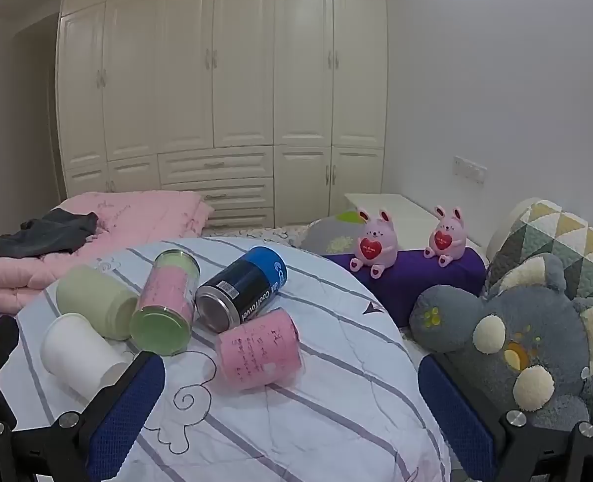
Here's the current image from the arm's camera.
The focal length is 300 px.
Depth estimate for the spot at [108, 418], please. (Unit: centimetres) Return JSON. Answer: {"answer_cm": 6.1}
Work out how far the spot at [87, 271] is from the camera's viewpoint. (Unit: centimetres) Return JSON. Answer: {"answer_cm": 30.5}
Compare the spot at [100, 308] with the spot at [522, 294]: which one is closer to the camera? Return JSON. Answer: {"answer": "spot at [100, 308]"}
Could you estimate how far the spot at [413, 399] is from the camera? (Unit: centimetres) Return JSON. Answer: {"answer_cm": 24.5}
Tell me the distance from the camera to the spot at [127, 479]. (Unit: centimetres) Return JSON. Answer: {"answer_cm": 14.7}
